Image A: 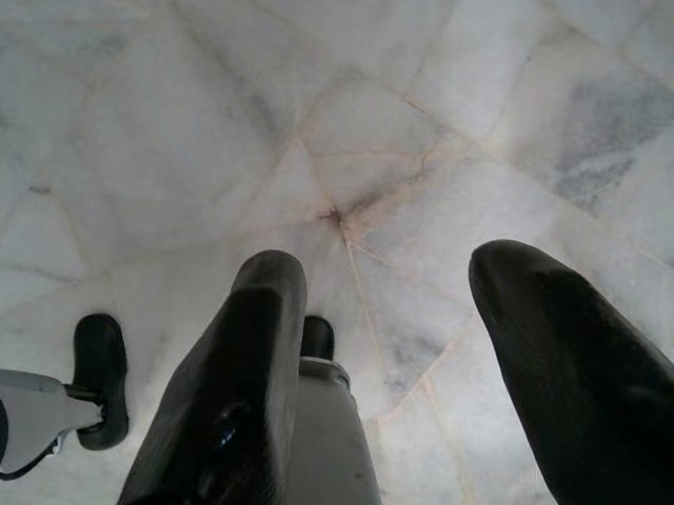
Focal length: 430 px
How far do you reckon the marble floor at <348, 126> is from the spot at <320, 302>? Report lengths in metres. 0.273
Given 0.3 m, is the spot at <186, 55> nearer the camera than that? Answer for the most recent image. No.
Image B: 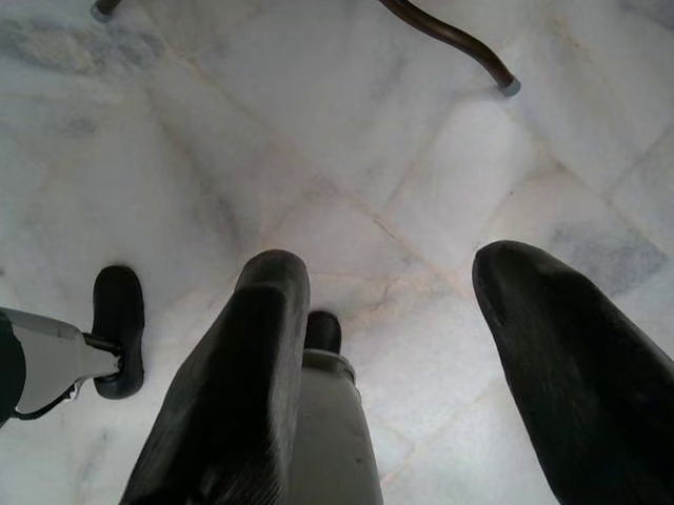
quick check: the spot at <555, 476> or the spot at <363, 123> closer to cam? spot at <555, 476>
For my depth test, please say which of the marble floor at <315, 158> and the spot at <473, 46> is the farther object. marble floor at <315, 158>
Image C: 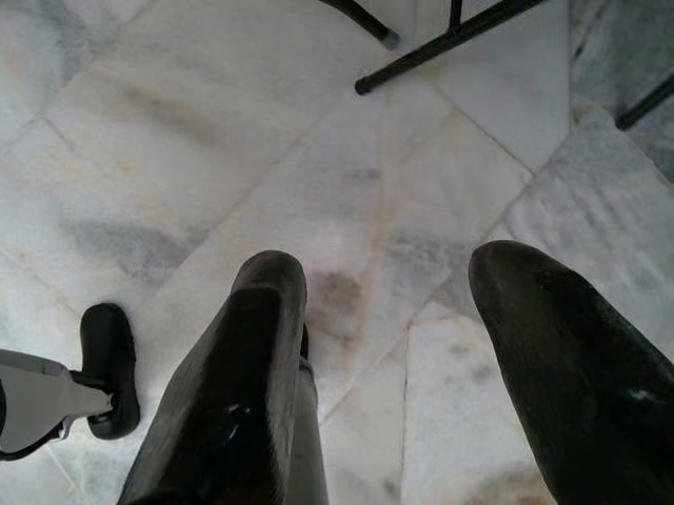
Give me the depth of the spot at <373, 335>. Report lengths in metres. 0.644
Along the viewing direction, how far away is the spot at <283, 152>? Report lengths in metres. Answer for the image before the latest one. 0.636
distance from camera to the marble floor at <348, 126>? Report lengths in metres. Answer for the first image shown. 0.656
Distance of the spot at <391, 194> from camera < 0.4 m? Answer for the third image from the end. No.
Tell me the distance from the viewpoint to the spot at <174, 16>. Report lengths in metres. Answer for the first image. 0.664
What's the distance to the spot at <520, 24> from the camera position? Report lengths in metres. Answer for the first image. 0.673
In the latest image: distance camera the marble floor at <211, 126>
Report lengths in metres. 0.648
